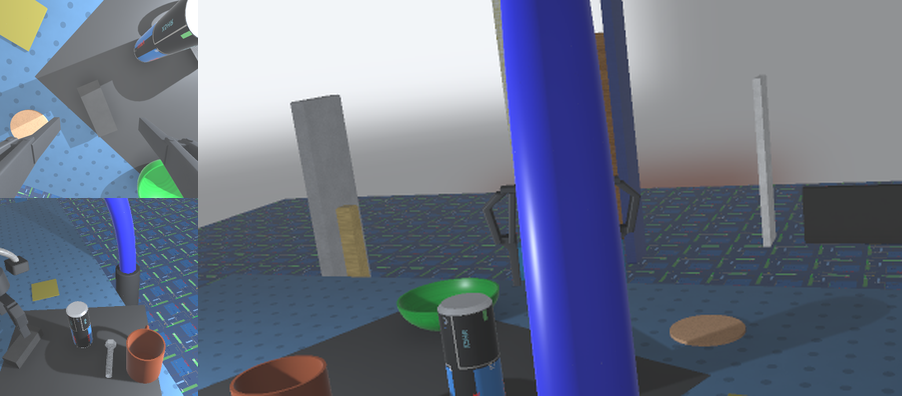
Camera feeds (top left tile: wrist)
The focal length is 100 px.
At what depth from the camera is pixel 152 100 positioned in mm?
239

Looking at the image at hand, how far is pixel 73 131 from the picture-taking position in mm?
249

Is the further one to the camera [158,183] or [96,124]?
[158,183]

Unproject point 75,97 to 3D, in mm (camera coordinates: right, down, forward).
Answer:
(-54, -4, 233)

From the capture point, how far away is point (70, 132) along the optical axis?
0.25m

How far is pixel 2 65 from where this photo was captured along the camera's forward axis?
216 mm

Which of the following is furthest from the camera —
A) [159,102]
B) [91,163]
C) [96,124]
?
[91,163]

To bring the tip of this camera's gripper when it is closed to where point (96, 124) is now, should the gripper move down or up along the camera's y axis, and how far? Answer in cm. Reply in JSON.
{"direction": "down", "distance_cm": 2.1}

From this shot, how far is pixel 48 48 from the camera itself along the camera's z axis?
0.697 feet

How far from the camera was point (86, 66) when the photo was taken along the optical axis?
0.22 m

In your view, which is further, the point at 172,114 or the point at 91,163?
the point at 91,163

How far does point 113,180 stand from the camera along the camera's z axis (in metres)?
0.28

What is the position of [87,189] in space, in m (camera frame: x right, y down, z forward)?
(-0.032, 0.254, 0.284)

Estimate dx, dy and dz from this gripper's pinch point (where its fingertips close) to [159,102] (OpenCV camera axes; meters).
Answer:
(0.145, -0.025, 0.106)

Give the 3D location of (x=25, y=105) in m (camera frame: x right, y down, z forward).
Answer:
(-0.169, 0.016, 0.234)

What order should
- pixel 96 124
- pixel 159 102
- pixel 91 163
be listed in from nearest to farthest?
pixel 96 124, pixel 159 102, pixel 91 163

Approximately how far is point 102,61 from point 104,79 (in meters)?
0.04

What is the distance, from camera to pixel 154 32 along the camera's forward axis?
0.14 m

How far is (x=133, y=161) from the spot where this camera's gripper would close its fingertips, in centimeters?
21.1

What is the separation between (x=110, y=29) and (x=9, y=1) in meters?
0.20

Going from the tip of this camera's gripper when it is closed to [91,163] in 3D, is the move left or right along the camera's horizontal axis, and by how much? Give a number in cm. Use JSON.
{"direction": "left", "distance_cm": 2.2}

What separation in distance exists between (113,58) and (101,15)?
86 mm

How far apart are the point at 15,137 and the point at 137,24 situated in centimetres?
37.3

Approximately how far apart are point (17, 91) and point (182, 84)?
0.38 metres

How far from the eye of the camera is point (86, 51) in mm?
215

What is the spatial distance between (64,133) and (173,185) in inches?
12.80
